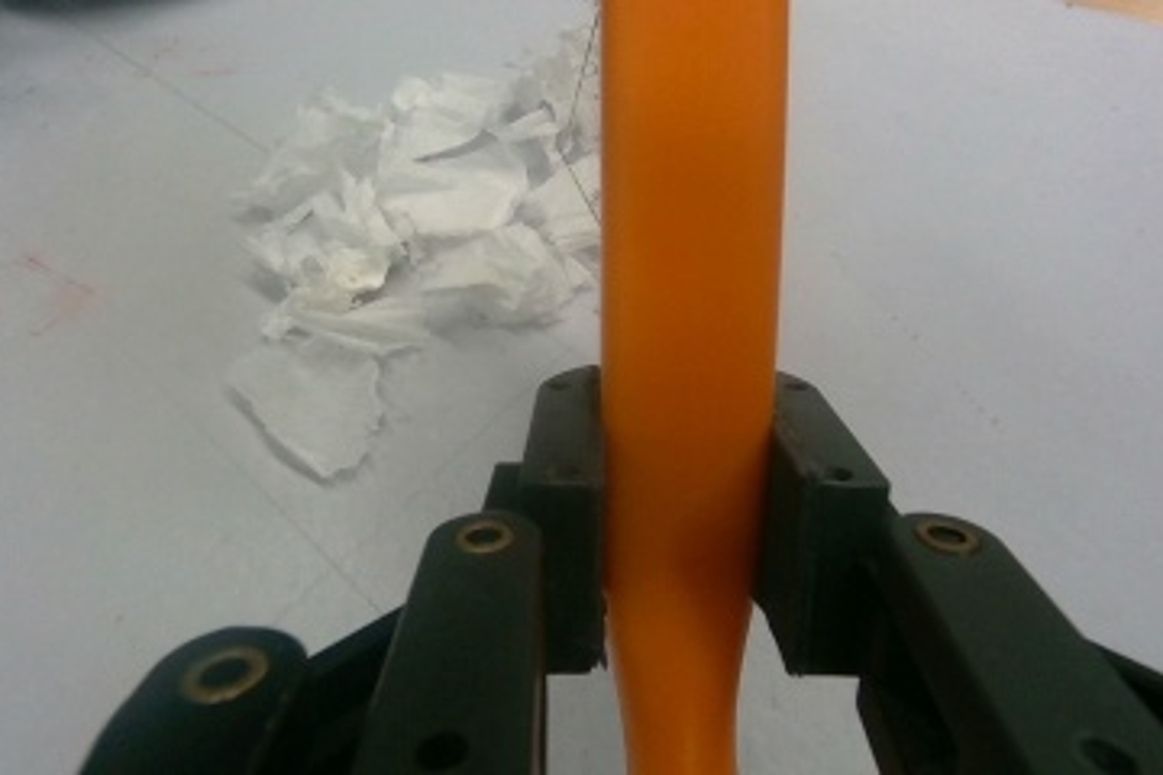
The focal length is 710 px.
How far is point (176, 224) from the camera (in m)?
0.266
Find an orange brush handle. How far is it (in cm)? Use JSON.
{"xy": [692, 53], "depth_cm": 7.8}
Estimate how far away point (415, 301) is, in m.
0.235
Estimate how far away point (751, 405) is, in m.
0.087
